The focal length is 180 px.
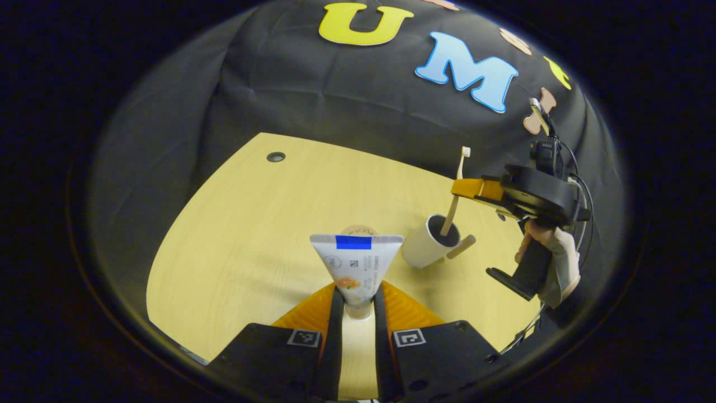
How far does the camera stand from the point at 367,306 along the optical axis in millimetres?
115

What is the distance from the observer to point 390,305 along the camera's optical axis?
9.2 centimetres

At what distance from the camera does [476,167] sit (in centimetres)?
59.4

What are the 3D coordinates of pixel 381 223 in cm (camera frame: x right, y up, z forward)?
(6.5, -5.8, 47.8)

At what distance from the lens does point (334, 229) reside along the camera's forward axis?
422 millimetres

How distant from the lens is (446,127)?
57.1 centimetres

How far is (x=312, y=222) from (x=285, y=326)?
0.36 m

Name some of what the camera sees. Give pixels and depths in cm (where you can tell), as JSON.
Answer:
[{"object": "bench", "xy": [235, 235]}, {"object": "coaster", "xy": [358, 229]}, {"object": "cup", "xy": [426, 248]}, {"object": "toothbrush", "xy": [450, 214]}, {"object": "toothpaste", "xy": [356, 263], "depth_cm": 8.2}]

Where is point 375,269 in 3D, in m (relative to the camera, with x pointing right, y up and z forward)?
(0.009, -0.038, 0.085)

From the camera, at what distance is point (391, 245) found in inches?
3.02

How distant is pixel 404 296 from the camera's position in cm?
10.2

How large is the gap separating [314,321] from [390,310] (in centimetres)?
4.3

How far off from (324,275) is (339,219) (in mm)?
166

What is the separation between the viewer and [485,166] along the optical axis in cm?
56.5

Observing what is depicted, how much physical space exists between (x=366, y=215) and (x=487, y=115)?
0.61 meters

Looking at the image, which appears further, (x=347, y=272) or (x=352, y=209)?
(x=352, y=209)

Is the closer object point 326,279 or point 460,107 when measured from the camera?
point 326,279

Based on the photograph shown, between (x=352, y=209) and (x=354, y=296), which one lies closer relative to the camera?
(x=354, y=296)
